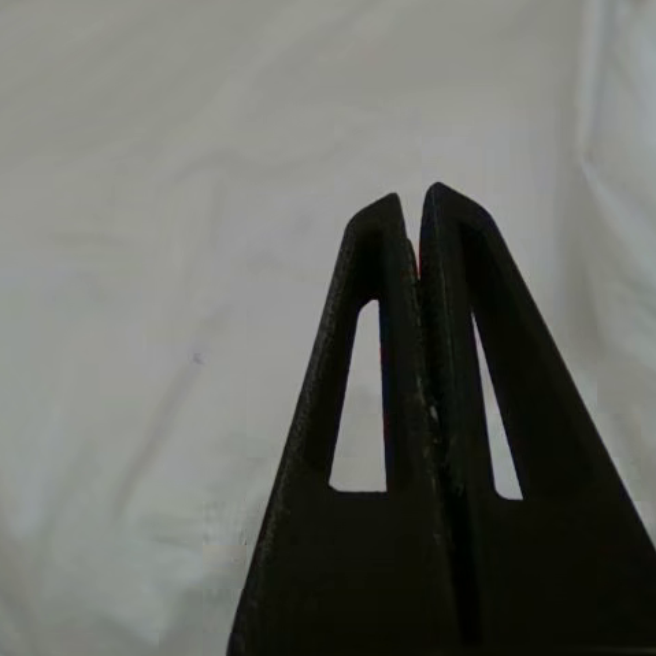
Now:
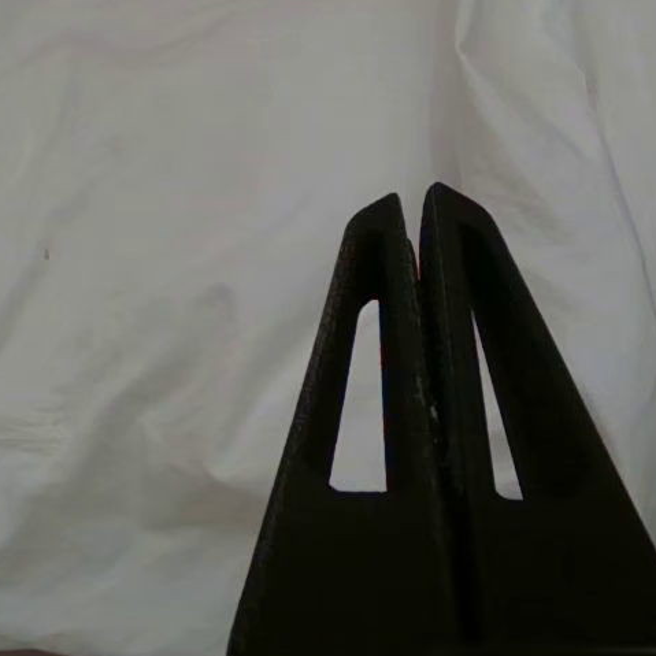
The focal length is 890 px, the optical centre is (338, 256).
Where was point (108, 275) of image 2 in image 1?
[255, 379]
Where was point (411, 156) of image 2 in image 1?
[539, 259]
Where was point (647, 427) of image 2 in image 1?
out of view
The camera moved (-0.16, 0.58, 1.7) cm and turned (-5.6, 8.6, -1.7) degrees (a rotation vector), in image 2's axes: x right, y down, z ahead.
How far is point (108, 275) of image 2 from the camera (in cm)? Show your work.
Same point in image 1: (255, 379)
Lens distortion: small
Corrected for the turn = (255, 379) rotated by (5.6, -8.6, 1.7) degrees = (116, 289)
Disparity in y = 289 − 275 = 14 px
Pixels from centre = 289 − 256 = 33 px
Depth = (focal length × move down − pixels from centre × move ahead) ÷ disparity = (890 × 0.58 − 33 × 1.7) ÷ 14 = (516.2 − 56.1) ÷ 14 = 460.1 ÷ 14 = 32.9 cm
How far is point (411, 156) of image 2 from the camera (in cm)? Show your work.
Same point in image 1: (539, 259)
Lens distortion: small
Corrected for the turn = (539, 259) rotated by (5.6, -8.6, 1.7) degrees = (404, 176)
Disparity in y = 176 − 156 = 20 px
Pixels from centre = 176 − 256 = -80 px
Depth = (focal length × move down − pixels from centre × move ahead) ÷ disparity = (890 × 0.58 − (-80) × 1.7) ÷ 20 = (516.2 − (-136)) ÷ 20 = 652.2 ÷ 20 = 32.6 cm
